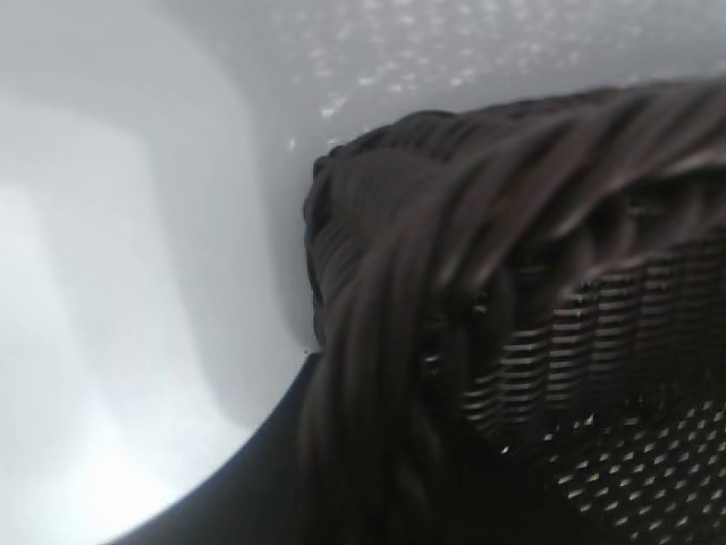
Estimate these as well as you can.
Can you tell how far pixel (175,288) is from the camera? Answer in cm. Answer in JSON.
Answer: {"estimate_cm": 17.5}
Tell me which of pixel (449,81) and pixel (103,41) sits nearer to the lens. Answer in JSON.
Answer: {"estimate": "pixel (103,41)"}
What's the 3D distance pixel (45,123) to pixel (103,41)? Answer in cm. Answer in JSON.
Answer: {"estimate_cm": 2.5}
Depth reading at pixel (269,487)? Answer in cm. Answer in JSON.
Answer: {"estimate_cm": 7.2}
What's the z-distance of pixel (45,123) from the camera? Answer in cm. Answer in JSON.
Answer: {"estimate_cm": 14.7}
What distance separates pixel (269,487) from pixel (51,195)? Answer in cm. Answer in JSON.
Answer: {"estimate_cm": 11.7}
